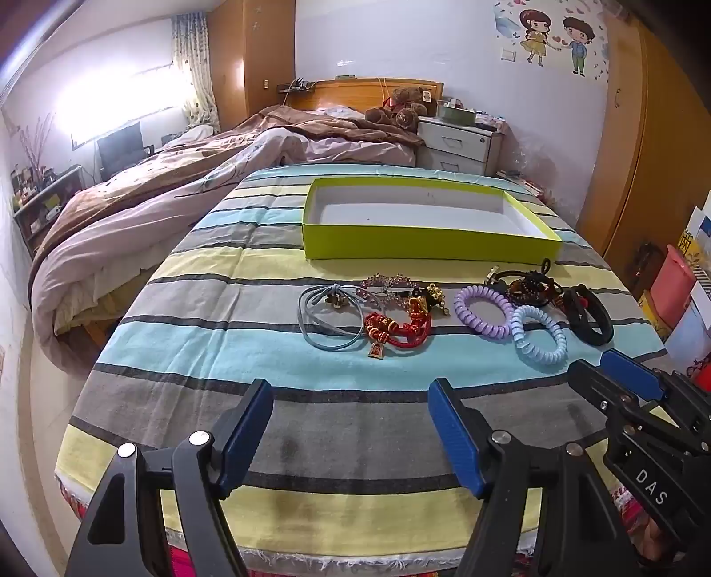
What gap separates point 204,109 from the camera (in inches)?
72.92

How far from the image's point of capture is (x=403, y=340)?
6.92 inches

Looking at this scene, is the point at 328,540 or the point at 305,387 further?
the point at 305,387

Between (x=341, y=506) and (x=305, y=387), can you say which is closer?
(x=341, y=506)

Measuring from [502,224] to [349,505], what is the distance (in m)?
0.360

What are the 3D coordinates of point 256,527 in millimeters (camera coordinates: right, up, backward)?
(-44, -99, -89)

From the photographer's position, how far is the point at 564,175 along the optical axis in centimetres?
112.6

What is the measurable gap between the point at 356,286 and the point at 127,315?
0.674ft

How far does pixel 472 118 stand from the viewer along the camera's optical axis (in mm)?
1009

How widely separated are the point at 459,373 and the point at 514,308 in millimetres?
92

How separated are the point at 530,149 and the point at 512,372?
5.714 ft

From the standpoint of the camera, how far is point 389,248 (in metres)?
0.235

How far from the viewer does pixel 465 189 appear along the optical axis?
0.338 m

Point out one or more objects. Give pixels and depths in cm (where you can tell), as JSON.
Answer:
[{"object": "purple coil tie", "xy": [482, 306]}, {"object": "bed", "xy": [178, 178], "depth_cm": 65.9}, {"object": "black band", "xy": [587, 318]}, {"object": "pale blue coil tie", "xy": [540, 335]}, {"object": "shallow lime-green box", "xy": [427, 242], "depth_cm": 23.1}]

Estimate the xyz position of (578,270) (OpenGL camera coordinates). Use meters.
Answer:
(0.280, 0.050, -0.250)

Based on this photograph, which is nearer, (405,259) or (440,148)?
(405,259)

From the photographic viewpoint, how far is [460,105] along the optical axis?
4.209 feet

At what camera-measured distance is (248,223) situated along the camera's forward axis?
0.289m
